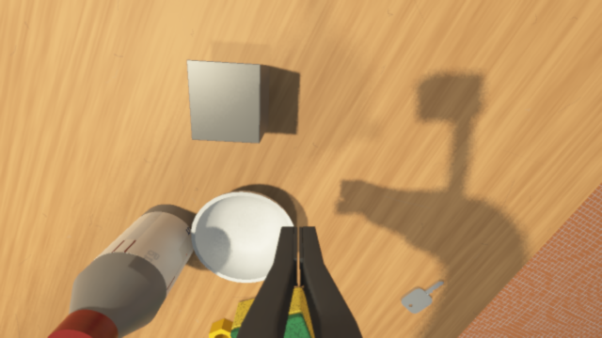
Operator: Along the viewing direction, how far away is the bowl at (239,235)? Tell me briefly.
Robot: Depth: 10.3 in.
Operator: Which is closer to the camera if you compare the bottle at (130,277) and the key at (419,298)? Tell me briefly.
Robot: I'd say the bottle.
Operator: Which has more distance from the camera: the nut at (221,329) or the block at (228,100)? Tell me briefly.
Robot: Farther: the nut
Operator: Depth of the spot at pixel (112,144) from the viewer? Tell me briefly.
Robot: 9.4 in or so.
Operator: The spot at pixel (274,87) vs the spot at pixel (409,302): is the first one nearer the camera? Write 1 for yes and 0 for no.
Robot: 1
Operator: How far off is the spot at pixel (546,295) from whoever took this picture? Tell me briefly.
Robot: Approximately 42.8 in.
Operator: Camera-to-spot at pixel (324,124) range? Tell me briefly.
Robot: Approximately 9.2 in.
